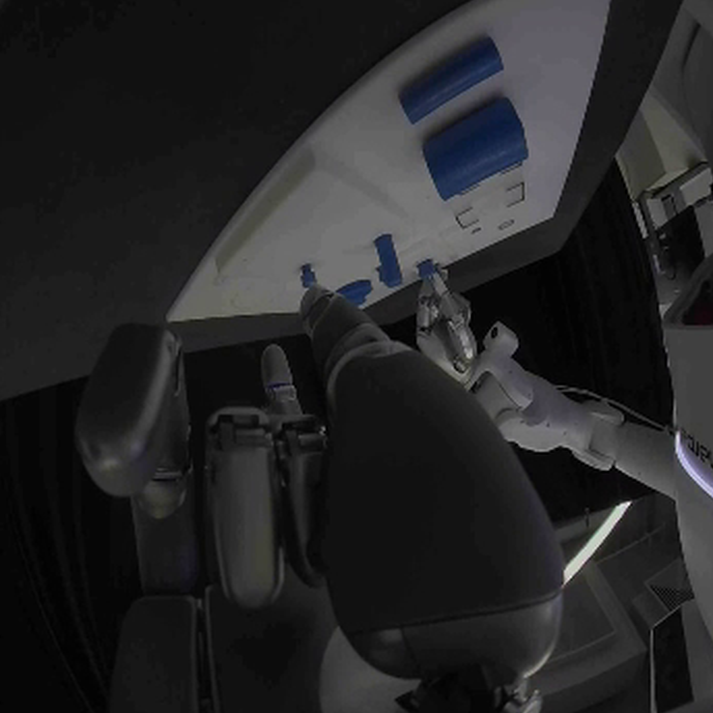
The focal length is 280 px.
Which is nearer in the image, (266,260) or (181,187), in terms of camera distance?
(181,187)

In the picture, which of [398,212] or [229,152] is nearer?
[229,152]

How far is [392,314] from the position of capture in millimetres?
748

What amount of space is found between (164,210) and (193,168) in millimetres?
34

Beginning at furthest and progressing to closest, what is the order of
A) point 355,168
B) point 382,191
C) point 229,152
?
point 382,191 → point 355,168 → point 229,152

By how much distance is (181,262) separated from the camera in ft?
0.65

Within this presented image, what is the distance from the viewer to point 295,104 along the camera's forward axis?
0.12 meters

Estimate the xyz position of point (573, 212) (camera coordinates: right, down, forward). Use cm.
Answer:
(36.3, -20.1, 36.9)

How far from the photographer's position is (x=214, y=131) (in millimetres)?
112

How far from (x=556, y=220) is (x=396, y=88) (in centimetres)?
42.9

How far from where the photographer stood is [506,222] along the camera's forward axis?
32.3cm

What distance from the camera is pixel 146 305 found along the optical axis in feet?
0.74

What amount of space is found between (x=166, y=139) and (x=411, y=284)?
19.69 inches

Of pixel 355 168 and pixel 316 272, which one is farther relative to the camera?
pixel 316 272

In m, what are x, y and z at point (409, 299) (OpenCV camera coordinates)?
(0.127, -0.111, 0.663)

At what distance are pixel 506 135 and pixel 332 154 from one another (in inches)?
4.03

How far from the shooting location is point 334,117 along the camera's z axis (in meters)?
0.13

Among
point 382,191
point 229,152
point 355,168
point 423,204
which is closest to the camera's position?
point 229,152

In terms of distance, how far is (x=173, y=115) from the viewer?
0.09 metres

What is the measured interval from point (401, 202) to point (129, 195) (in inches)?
7.89

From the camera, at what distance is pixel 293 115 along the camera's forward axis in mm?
124

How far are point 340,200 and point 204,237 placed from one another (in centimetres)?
10.4

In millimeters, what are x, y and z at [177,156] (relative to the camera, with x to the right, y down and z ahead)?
(-91, -85, 114)
